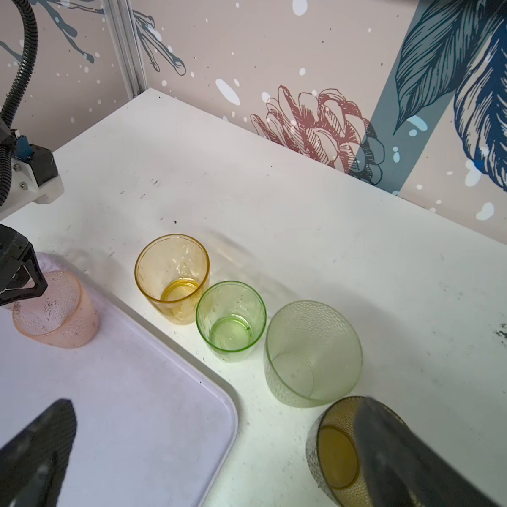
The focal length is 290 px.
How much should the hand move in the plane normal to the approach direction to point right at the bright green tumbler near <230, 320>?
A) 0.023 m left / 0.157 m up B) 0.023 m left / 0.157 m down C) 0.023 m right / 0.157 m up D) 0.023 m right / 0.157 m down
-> D)
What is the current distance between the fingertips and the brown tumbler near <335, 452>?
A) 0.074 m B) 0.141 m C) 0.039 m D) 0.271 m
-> D)
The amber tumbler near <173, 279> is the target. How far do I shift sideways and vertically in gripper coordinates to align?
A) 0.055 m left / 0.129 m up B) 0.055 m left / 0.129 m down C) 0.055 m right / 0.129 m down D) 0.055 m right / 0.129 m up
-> B)
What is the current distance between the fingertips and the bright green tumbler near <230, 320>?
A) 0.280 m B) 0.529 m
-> A)
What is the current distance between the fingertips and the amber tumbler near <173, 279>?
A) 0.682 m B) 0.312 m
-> B)
